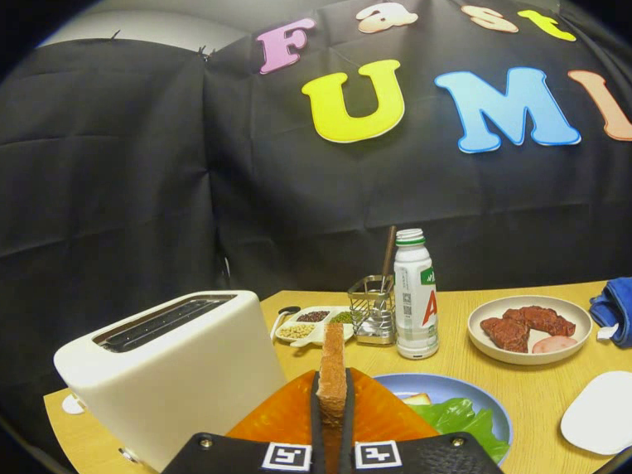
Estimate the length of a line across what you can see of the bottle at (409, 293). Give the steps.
Physical size ≈ 5.4 cm
Opposite edges: (394, 294), (435, 292)
Size in pixels = √((435 − 394)² + (294 − 292)²) = 41 px
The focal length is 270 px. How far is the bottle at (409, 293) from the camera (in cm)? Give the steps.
Depth = focal length × physical size / size in pixels = 270 × 5.4 / 41 = 35.6 cm
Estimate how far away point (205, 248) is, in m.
0.939
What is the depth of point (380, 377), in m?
0.276
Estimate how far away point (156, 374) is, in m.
0.142
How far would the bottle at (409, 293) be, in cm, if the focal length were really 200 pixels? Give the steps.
Depth = focal length × physical size / size in pixels = 200 × 5.4 / 41 = 26.3 cm
